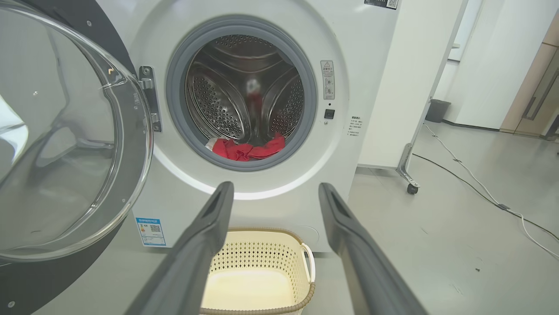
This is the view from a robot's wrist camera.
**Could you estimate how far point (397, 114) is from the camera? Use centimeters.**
111.4

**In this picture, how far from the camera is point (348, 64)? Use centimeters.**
43.4

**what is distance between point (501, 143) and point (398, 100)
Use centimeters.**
249.7

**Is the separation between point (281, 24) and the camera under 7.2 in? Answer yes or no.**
no

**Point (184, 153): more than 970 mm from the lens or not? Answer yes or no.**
no

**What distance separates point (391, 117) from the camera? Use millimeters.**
1120

